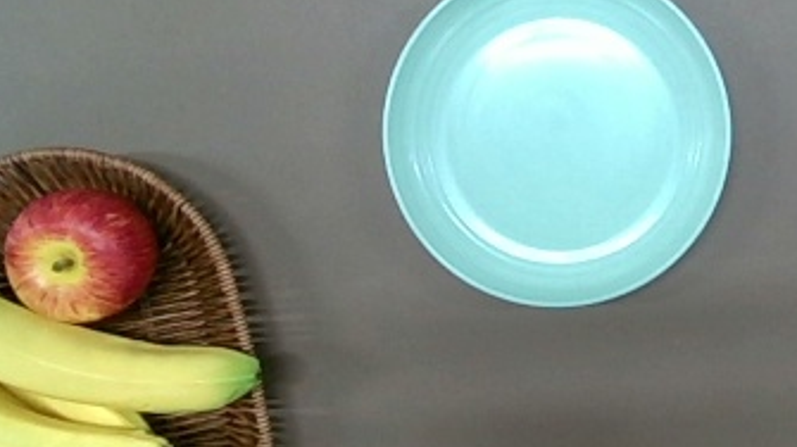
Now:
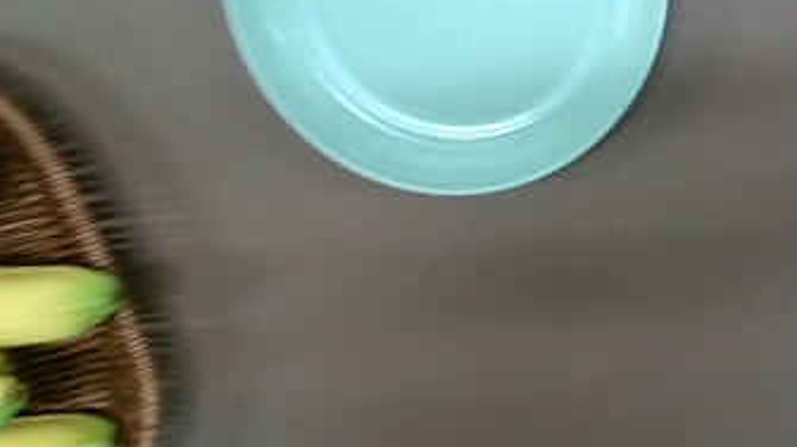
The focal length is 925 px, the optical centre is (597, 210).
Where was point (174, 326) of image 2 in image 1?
[288, 414]
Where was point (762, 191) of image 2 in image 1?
out of view
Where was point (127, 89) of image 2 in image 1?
[284, 208]
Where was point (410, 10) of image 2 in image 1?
[522, 158]
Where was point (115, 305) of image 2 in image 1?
[255, 383]
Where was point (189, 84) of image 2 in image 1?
[335, 207]
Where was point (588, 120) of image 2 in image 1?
[660, 252]
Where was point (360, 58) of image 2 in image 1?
[479, 193]
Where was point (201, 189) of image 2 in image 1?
[331, 294]
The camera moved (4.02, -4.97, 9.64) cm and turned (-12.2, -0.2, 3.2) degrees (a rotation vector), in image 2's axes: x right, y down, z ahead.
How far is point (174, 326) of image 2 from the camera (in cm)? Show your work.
In image 1: (288, 414)
Lens distortion: small
Corrected for the turn = (288, 414) rotated by (12.2, 0.2, -3.2) degrees = (305, 230)
Disparity in x = 305 - 174 = 131 px
Pixels from centre = 305 - 597 = -292 px
Depth = (focal length * move right - pixels from centre * move ahead) / disparity = (925 * 4.02 - (-292) * 9.64) / 131 = (3718.5 - (-2814.88)) / 131 = 6533.38 / 131 = 49.9 cm
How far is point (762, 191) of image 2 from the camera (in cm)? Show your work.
In image 1: out of view, so can't triangulate
Estimated depth ≈ 45.9 cm
